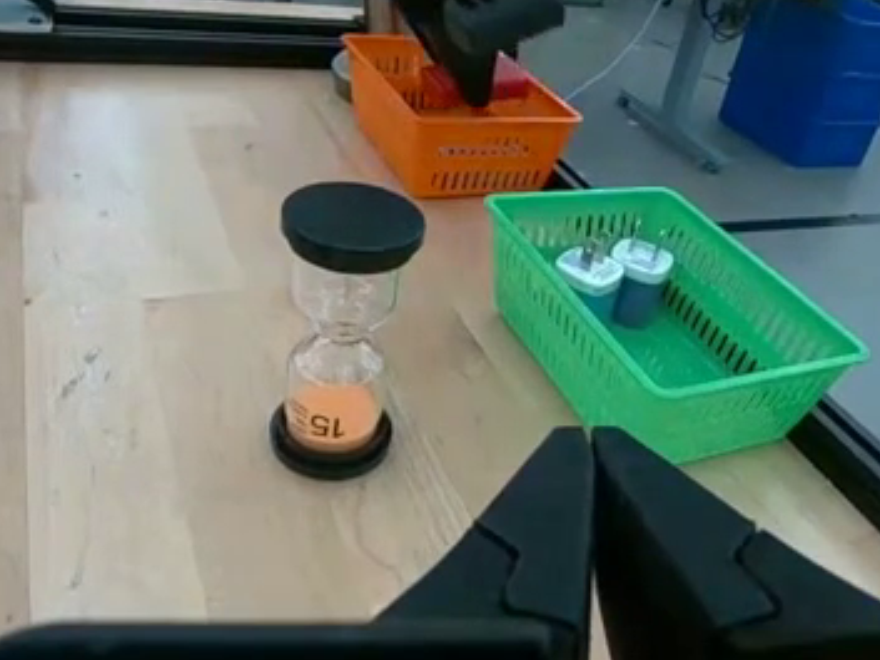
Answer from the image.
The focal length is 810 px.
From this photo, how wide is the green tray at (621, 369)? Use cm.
17.5 centimeters
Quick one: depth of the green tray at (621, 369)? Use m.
0.310 meters
